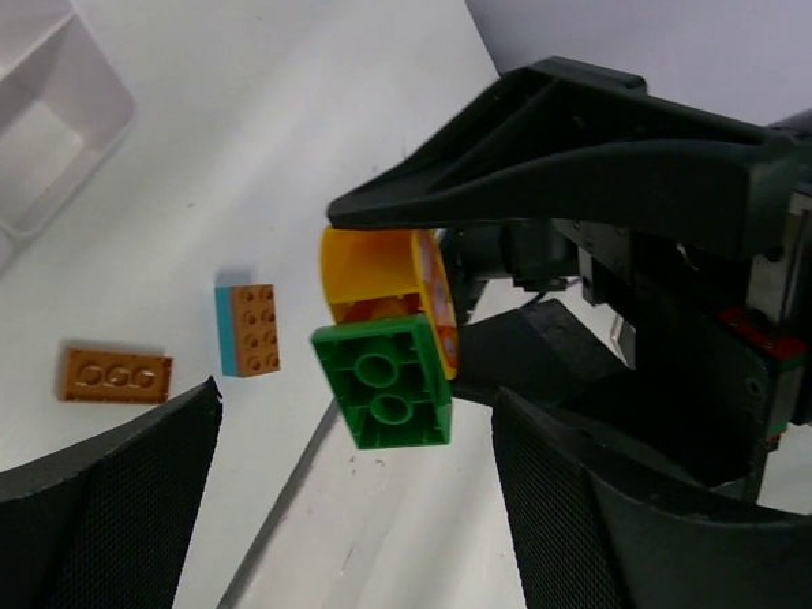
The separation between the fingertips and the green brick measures 1.6 cm.
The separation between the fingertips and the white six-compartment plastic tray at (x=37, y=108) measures 27.7 cm.
